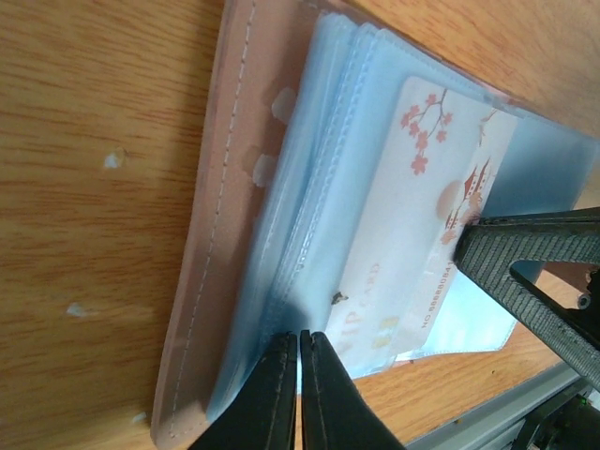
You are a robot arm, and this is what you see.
* **pixel x=50, y=274 camera distance (cm):** 6.2
* **pixel x=340, y=46 camera range (cm):** 7.2
* **pixel x=505, y=106 distance from viewpoint (cm):** 10.9
* **pixel x=157, y=323 depth (from camera) (cm):** 7.8
* **pixel x=280, y=384 range from camera (cm):** 6.8
* **pixel x=252, y=320 depth (cm):** 8.7
* **camera range to pixel x=506, y=116 (cm):** 11.0
